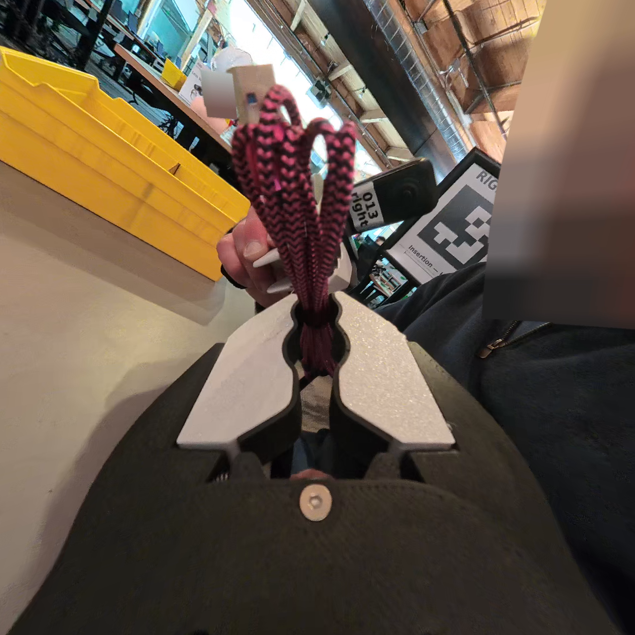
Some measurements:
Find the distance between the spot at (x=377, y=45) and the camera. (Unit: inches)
129.9
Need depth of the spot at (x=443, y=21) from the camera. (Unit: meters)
3.115
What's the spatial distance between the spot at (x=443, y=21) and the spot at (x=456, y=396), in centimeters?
483.6
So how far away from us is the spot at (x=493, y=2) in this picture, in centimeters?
271.0
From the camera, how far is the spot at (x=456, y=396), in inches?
2.9
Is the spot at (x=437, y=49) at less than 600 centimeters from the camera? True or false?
True.
